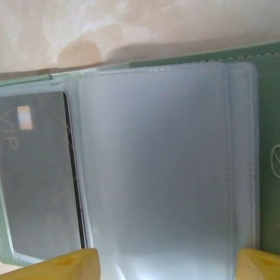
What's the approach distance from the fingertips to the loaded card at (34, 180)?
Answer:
4 centimeters.
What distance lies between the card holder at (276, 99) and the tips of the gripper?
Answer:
7 centimeters.
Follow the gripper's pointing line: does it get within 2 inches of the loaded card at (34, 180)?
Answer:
No.
